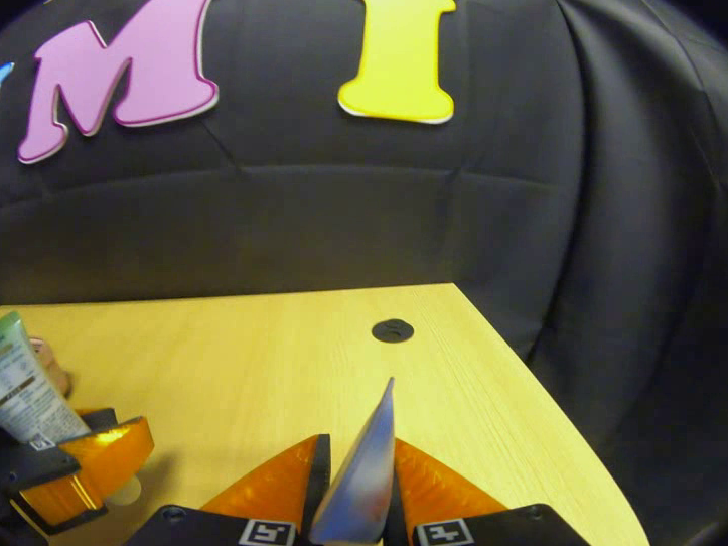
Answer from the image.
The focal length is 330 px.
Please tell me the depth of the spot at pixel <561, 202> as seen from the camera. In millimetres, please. 521 mm.
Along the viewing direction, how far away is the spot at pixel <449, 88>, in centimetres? 39.4 cm.
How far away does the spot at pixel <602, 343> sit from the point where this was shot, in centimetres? Roughly 48.2 cm.
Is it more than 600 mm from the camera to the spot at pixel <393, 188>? no
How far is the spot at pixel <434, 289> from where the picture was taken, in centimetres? About 54.4 cm from the camera.
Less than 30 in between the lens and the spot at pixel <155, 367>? yes
